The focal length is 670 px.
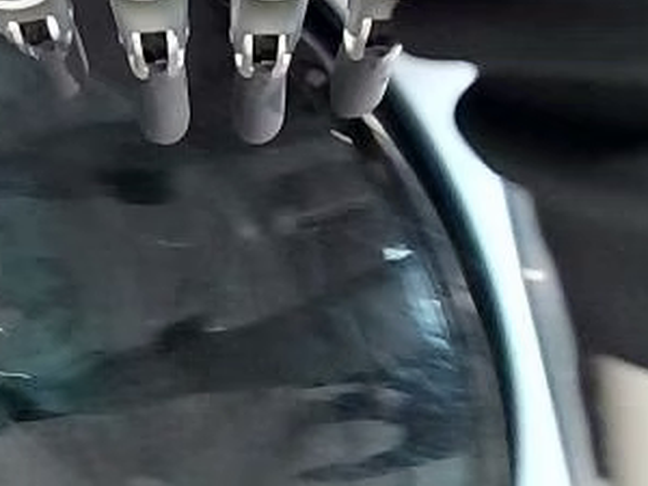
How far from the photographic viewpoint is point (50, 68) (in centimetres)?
15.4

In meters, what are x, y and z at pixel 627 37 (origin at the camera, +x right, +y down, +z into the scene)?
(0.027, -0.019, 0.065)

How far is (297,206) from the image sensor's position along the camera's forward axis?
0.769 ft

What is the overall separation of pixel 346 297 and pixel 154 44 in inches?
4.83

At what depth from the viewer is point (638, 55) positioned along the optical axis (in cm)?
6.5

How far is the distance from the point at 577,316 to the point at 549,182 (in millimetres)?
36

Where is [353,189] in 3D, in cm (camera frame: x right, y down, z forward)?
(0.9, -1.8, 23.0)

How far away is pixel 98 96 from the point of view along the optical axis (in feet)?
0.735

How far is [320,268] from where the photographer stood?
0.791 feet

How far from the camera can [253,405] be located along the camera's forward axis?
10.30 inches

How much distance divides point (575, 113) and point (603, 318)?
0.138 feet

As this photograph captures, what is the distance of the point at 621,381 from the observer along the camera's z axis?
11.8 cm

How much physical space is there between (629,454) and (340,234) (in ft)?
0.412

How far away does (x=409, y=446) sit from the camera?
0.849 feet

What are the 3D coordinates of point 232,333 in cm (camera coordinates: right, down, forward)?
(-3.5, 3.4, 25.3)

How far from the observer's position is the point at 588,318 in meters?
0.112
